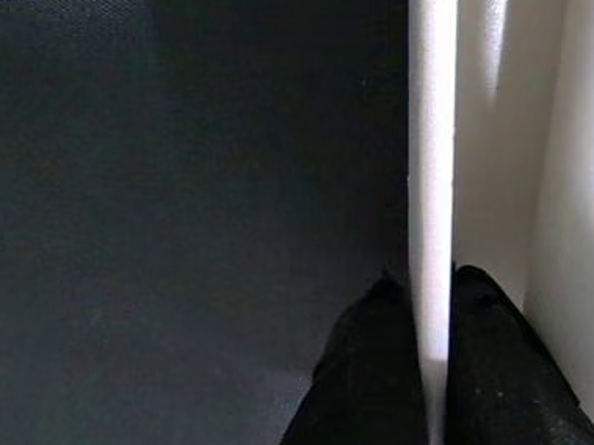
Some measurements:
### How distant is the spot at pixel (370, 439) from the spot at pixel (304, 412) (metres)? Just the number.
0.009

### How distant is the spot at pixel (489, 321) from the spot at pixel (135, 163) (metres)? Just the number.
0.089

### How distant is the spot at pixel (409, 444) from the spot at pixel (417, 190) (metres)? Just the number.
0.026

### For this image, determine the depth of the spot at pixel (549, 408). Measure in metres. Just the number.
0.064

### Check whether the spot at pixel (135, 163) lies at a greater depth than the spot at pixel (409, 444).
Yes.

